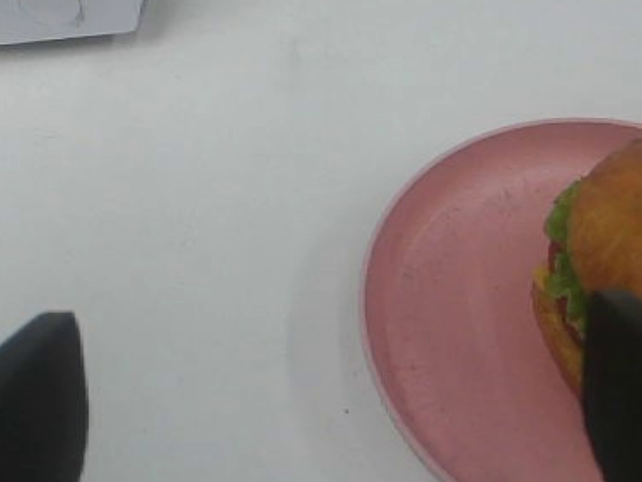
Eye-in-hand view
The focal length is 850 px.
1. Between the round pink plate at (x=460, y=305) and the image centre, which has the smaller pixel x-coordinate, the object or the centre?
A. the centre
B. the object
A
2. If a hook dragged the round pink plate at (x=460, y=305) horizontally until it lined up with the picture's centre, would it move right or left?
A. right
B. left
B
